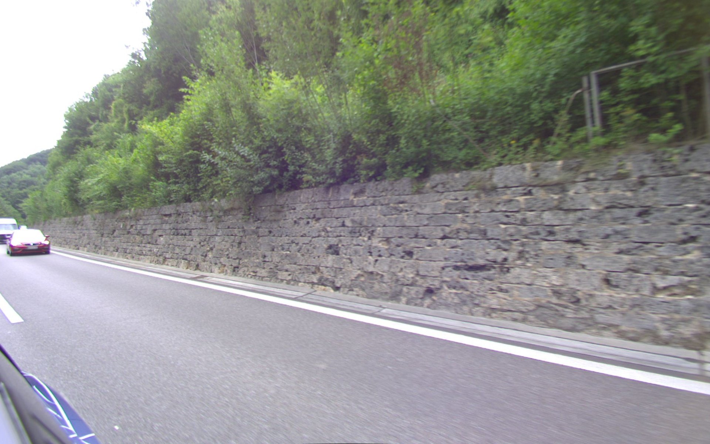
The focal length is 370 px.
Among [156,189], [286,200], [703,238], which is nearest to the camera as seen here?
[703,238]

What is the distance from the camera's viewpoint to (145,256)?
14847mm

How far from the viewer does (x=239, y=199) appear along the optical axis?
10.8m

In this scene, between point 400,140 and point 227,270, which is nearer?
point 400,140

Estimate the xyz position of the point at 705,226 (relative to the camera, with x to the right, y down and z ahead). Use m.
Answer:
(3.98, 0.06, 4.13)

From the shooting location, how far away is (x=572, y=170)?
16.9ft

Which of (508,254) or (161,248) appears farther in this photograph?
(161,248)

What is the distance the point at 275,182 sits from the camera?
9.96 meters

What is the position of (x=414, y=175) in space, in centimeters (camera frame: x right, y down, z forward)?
(120, -80, 679)

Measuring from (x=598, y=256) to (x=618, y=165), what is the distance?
1203mm

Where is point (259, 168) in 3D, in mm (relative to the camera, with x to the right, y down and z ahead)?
(-2484, -1411, 10187)

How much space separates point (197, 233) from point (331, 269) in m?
6.47

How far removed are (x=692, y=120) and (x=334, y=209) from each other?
19.2 feet

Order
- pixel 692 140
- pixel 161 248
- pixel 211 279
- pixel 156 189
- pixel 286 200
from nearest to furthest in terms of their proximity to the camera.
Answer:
pixel 692 140
pixel 286 200
pixel 211 279
pixel 161 248
pixel 156 189

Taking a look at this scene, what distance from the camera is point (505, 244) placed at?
5.53m

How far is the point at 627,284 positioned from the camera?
4.43 metres

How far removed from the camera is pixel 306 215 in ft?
28.5

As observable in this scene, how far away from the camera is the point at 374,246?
7076mm

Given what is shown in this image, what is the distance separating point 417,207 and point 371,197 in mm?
1162

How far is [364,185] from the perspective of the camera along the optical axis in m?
7.70

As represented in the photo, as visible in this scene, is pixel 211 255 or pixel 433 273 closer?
pixel 433 273

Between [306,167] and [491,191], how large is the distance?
5.15 metres

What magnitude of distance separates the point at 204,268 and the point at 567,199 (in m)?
9.86
